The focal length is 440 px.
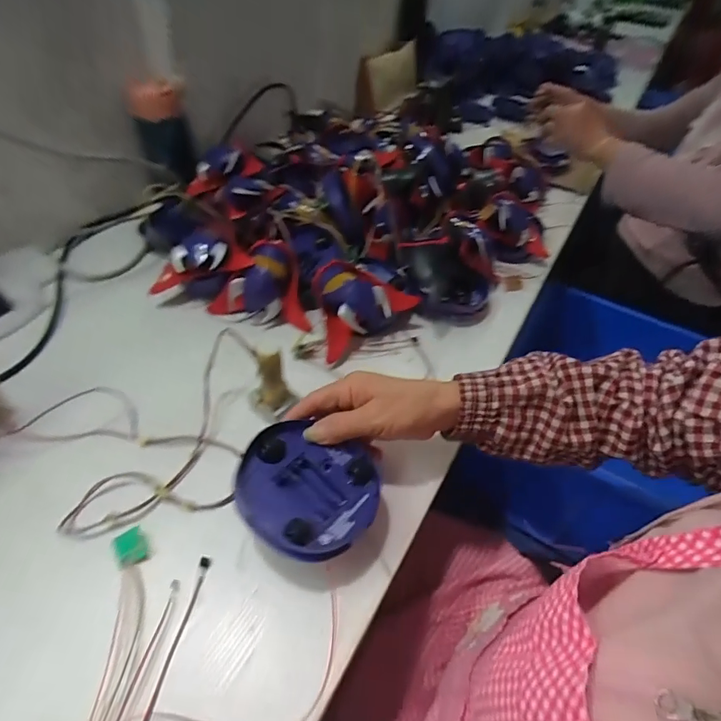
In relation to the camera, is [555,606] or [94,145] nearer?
[555,606]

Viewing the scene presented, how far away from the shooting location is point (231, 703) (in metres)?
0.290

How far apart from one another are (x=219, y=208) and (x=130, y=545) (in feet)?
1.294

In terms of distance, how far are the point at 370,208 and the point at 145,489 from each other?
1.347 feet

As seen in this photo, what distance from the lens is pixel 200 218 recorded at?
1.764 feet

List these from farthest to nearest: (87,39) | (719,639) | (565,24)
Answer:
(565,24), (87,39), (719,639)

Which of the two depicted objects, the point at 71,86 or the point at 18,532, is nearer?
the point at 18,532

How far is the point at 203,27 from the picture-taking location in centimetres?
55.5

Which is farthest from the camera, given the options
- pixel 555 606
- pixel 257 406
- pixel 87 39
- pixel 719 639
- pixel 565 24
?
pixel 565 24

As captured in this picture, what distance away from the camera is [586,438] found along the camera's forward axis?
1.188ft

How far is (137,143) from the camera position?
63.0cm

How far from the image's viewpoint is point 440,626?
0.466 meters

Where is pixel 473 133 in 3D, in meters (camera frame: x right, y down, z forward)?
(0.263, -0.527, 1.029)

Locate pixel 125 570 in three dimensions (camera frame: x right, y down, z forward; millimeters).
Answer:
(-179, 160, 338)

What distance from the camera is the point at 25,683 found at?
0.291 meters

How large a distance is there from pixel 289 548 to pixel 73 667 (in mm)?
160

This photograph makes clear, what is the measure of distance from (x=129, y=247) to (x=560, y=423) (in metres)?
0.573

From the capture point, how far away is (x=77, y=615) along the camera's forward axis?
31.9 centimetres

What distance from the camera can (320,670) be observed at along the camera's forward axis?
1.009ft

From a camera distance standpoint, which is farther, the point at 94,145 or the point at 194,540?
the point at 94,145

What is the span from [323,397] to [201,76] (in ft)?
1.770

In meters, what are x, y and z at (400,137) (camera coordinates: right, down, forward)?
(0.073, -0.409, 0.813)

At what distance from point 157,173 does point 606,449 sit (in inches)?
24.60
